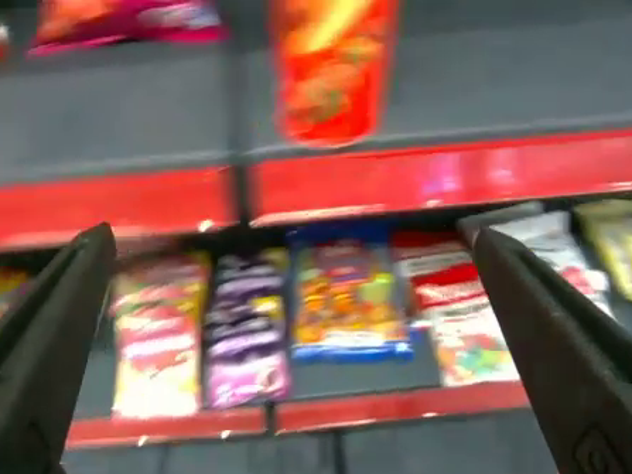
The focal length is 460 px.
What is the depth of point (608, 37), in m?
0.357
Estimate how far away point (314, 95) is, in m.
0.270
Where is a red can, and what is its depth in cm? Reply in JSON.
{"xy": [331, 64], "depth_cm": 25.2}
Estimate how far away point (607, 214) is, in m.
0.761
